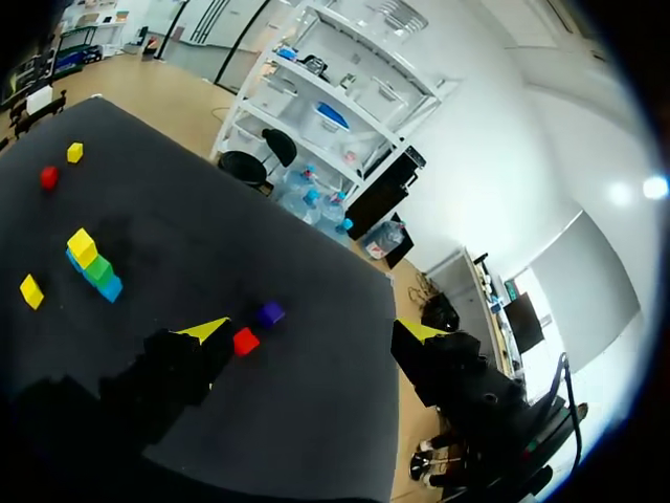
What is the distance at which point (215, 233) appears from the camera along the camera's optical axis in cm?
37.9

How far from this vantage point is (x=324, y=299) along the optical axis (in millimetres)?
451

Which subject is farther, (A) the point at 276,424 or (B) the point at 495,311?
(B) the point at 495,311

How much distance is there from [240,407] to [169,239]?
28.5 cm

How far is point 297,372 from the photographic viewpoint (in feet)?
1.040

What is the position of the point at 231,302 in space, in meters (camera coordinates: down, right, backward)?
(0.093, -0.140, -0.325)

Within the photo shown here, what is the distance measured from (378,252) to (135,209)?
1.950 meters

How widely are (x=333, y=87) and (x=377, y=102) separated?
297mm

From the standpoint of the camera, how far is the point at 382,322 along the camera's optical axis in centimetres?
51.8

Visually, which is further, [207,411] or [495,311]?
[495,311]

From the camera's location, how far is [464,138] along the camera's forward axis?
160.5 cm

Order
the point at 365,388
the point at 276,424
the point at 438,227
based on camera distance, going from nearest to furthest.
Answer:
the point at 276,424 < the point at 365,388 < the point at 438,227

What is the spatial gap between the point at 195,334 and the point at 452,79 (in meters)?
1.933

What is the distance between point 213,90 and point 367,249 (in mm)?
3030

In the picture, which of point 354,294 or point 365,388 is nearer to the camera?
point 365,388

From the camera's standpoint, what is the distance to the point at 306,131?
134.9cm

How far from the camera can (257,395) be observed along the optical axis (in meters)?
0.255

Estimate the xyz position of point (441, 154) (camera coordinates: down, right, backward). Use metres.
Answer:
(-0.855, 1.160, -1.765)

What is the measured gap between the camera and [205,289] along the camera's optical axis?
30.8 centimetres

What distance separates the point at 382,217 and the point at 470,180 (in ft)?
3.500

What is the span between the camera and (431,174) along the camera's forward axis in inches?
74.98

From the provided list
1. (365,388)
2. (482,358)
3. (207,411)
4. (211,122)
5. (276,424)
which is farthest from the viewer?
(211,122)

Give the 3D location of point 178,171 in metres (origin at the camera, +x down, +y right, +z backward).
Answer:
(-0.160, -0.311, -0.396)
